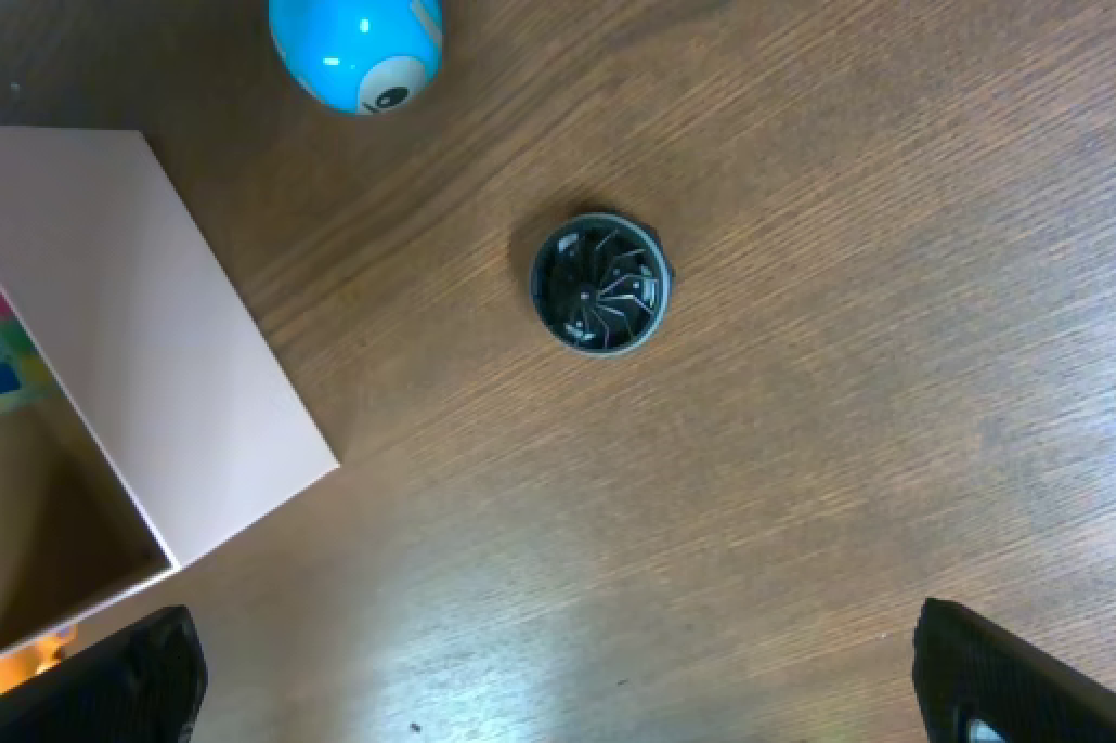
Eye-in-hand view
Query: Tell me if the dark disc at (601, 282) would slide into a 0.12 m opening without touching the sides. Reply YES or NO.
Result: YES.
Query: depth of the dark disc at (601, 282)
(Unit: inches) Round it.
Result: About 10 in.
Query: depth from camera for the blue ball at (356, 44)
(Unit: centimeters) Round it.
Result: About 23 cm.
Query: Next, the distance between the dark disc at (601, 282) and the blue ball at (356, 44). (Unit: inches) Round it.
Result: About 4 in.
